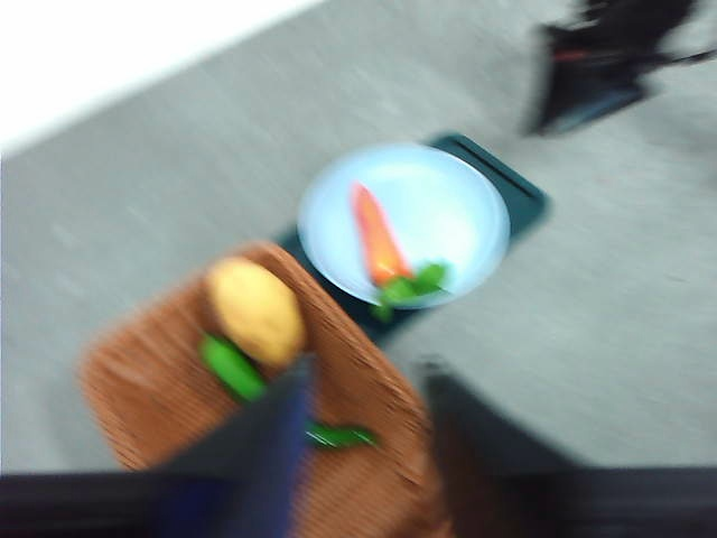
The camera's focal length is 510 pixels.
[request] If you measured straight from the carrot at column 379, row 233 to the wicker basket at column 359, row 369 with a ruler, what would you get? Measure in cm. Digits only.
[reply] 16.5
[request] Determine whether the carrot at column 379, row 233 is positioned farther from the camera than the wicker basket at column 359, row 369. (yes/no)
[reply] Yes
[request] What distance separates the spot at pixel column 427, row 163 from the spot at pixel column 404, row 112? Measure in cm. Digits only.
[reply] 10.7
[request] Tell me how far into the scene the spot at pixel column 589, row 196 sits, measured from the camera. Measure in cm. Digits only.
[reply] 54.7
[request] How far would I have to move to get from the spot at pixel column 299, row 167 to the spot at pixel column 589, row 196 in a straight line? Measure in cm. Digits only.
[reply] 32.8
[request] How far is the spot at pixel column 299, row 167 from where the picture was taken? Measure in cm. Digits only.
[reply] 60.8
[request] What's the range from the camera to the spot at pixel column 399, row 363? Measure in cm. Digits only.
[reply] 45.4
